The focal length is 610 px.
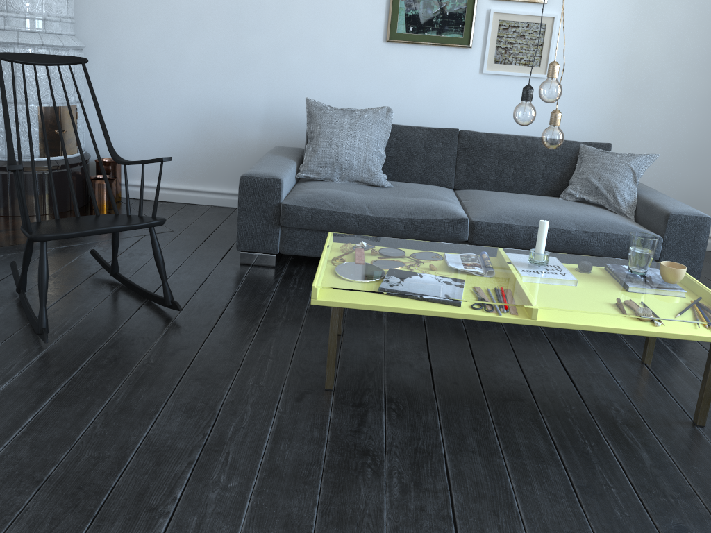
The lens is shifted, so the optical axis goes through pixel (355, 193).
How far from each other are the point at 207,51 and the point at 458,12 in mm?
1679

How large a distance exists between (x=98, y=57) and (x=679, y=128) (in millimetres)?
3915

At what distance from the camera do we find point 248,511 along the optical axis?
59.1 inches

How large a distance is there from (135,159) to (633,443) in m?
3.52

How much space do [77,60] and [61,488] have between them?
76.7 inches

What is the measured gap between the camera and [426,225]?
306cm

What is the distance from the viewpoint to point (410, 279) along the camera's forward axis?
36.8 ft

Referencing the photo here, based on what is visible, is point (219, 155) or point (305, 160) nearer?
point (305, 160)

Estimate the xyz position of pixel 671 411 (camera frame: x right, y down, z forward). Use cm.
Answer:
(110, 76, 212)

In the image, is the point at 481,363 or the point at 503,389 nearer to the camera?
the point at 503,389

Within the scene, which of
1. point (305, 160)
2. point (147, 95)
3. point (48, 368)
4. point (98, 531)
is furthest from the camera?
point (147, 95)

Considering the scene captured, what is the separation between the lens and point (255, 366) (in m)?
2.19

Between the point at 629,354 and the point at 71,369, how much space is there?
7.03ft

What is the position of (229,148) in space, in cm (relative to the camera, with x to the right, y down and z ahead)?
(-87, -31, 422)

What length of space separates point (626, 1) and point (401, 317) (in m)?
2.63

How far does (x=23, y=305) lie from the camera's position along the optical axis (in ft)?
8.17

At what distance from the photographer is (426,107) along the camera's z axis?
4.10 metres

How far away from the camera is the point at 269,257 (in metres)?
3.18

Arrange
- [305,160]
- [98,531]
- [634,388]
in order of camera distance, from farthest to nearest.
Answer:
[305,160]
[634,388]
[98,531]

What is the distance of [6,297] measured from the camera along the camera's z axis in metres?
2.58

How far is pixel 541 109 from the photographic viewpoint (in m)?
4.08

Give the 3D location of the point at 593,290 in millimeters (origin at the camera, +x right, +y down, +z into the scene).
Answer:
(4124, 1679, 10603)

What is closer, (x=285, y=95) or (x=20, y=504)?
(x=20, y=504)
